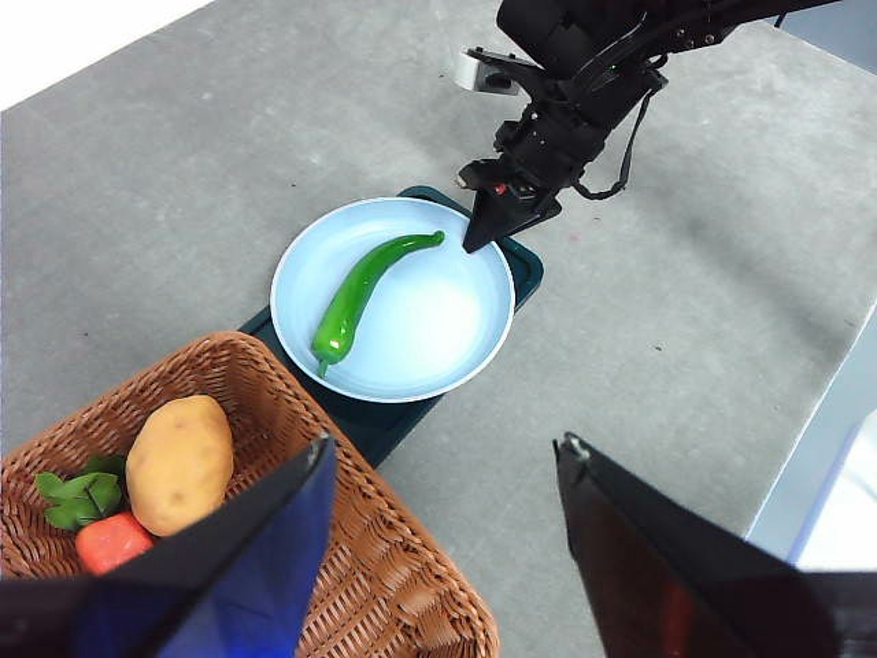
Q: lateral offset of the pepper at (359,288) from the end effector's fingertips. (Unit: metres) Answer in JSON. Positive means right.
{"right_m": -0.076}
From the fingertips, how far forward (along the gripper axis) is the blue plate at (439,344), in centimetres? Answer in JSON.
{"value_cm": 37.5}
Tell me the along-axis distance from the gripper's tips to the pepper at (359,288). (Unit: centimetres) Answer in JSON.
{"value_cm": 39.4}
